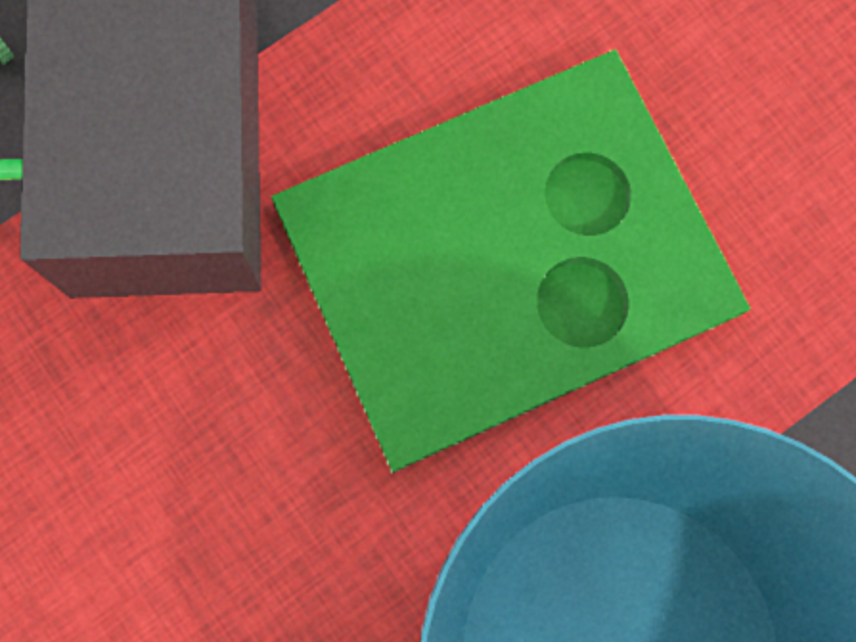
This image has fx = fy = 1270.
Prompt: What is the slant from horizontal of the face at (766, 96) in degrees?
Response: 0 deg

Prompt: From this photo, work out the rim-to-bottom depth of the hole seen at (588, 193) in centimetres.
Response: 1.0 centimetres

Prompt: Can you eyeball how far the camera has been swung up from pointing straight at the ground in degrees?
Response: 10 deg

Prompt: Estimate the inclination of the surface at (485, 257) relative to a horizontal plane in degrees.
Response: 0 deg

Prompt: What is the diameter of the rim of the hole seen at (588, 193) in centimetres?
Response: 3.4 centimetres

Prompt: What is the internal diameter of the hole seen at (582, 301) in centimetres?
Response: 3.6 centimetres

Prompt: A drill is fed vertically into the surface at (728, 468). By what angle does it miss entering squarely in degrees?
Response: 81 deg

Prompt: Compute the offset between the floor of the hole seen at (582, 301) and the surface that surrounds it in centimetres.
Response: 1.2 centimetres

